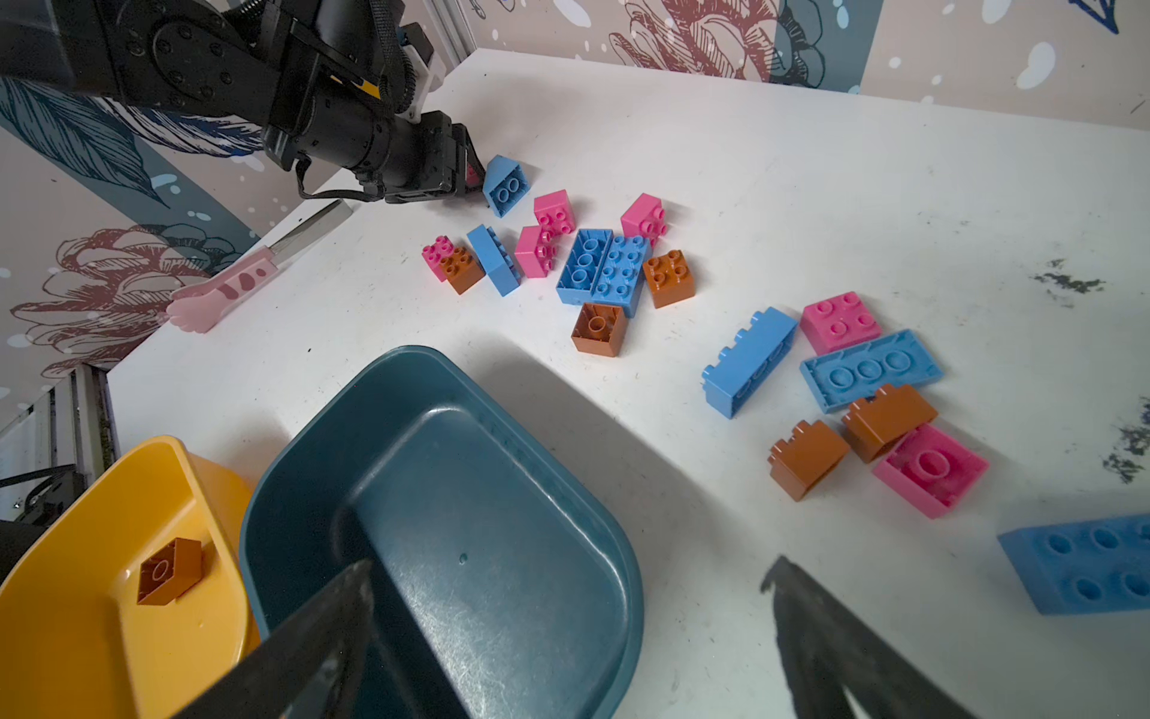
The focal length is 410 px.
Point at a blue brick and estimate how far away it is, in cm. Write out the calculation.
Position in the image: (844, 375)
Endpoints: (811, 389), (928, 353)
Size in the image = sqrt((928 - 811)^2 + (389 - 353)^2) = 122 px
True size: about 7.1 cm
Depth = focal length * true size / size in the image = 410 * 7.1 / 122 = 23.9 cm
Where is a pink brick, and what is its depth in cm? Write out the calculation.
Position in the image: (932, 470)
Endpoints: (906, 499), (953, 440)
Size in the image = sqrt((953 - 906)^2 + (499 - 440)^2) = 75 px
True size: about 3.7 cm
Depth = focal length * true size / size in the image = 410 * 3.7 / 75 = 20.2 cm
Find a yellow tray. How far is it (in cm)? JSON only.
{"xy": [97, 655], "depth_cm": 29.9}
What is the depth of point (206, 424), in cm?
41.5
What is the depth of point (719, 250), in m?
0.33
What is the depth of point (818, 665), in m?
0.08
